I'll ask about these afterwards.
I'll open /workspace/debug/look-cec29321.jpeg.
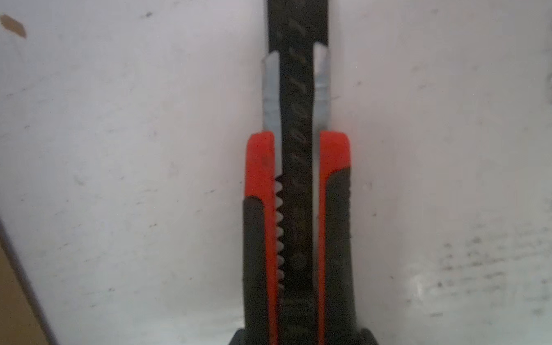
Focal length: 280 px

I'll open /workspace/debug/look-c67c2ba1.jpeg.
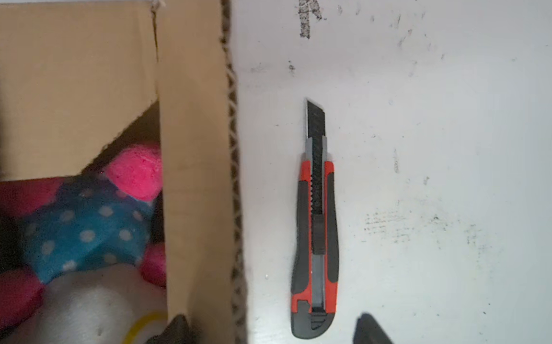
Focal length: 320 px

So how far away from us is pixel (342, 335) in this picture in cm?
30.0 centimeters or so.
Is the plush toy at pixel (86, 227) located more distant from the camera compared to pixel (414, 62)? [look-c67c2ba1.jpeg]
nope
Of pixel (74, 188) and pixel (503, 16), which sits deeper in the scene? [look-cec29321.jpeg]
My answer is pixel (74, 188).
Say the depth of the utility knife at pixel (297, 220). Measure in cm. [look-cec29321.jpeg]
7.9 centimeters.
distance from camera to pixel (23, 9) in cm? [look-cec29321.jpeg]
9.9 centimeters, roughly.
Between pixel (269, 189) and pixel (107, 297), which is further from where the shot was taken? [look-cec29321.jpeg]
Pixel (107, 297) is further.
